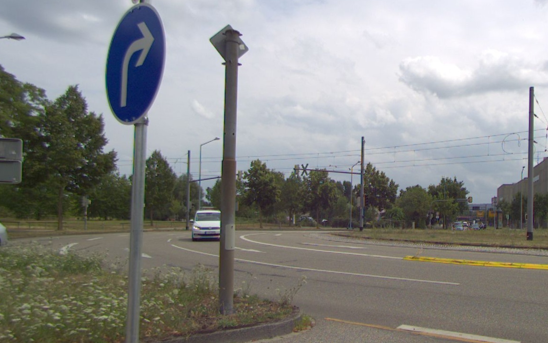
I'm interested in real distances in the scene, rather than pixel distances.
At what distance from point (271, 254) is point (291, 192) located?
62461 millimetres

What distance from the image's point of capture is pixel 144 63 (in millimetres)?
2393

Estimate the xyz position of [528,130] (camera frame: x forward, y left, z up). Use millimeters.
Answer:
(25699, -14924, 2352)

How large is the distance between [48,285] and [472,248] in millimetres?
13907

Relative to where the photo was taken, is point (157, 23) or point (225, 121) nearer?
point (157, 23)

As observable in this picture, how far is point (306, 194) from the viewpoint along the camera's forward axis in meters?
70.4

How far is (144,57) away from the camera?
2.41m

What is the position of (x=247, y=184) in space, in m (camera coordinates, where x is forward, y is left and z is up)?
(66.69, 3.44, -1.74)

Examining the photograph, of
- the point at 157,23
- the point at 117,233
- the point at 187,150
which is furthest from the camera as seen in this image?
the point at 187,150

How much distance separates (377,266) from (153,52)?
9.79 metres

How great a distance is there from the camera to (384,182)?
72.1 metres

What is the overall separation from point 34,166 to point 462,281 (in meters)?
36.0

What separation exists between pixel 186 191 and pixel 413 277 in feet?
154

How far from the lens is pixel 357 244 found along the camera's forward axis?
1885 centimetres

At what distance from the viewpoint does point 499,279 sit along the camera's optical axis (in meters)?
9.08

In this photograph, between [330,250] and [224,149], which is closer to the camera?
[224,149]

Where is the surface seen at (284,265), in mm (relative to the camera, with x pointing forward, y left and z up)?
(11697, -270, -2276)

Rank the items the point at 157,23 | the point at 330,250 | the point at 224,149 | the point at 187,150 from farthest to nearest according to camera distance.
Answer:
the point at 187,150
the point at 330,250
the point at 224,149
the point at 157,23

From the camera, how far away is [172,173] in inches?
2535

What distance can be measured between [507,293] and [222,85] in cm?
567

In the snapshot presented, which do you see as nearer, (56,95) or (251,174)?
(56,95)

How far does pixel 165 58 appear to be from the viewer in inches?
96.4

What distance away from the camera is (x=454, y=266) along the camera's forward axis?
447 inches
